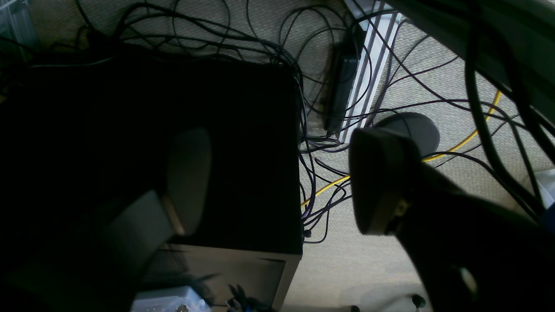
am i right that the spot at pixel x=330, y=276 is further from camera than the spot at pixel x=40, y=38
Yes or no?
yes
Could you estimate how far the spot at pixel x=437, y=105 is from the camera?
That's 25.9 in.
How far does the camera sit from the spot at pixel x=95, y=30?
It's about 23.8 in away.
